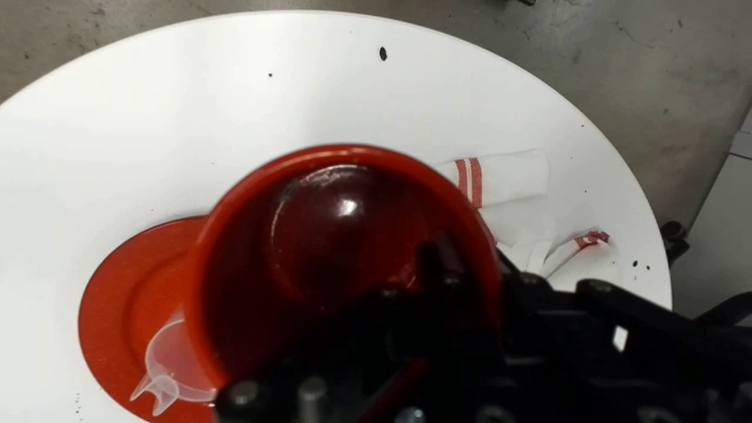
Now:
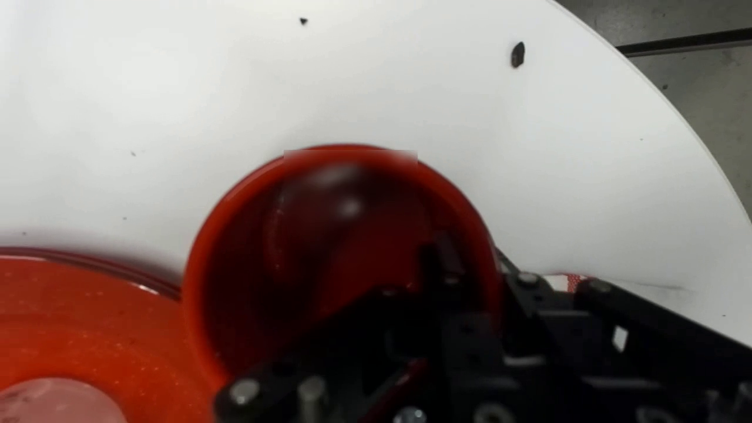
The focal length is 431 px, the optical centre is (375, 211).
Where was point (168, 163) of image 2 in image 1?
[234, 168]
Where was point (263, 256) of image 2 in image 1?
moved
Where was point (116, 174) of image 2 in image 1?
[213, 181]
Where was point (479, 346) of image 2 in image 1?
on the gripper
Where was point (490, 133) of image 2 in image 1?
[387, 102]
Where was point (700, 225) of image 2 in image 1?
[534, 113]
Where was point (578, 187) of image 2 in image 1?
[449, 115]
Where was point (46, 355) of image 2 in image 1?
hidden
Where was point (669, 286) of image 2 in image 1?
[529, 154]
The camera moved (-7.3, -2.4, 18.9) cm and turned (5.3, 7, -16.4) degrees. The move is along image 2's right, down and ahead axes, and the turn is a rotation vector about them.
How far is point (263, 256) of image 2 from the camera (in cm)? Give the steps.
Same point in image 1: it moved, so can't triangulate
Depth by eye ≈ 18.1 cm
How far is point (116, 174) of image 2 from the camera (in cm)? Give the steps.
Same point in image 1: (213, 181)
Lens distortion: small
With the camera's turn undone = (213, 181) rotated by (-5.3, -7, 16.4) degrees = (162, 166)
Shift in x = 162 - 116 = 46 px
Pixels from centre = 162 - 375 = -213 px
Depth = (focal length * move right - pixels from centre * move ahead) / shift = (431 * (-7.3) - (-213) * 18.9) / 46 = (-3146.3 - (-4025.7)) / 46 = 879.4 / 46 = 19.1 cm
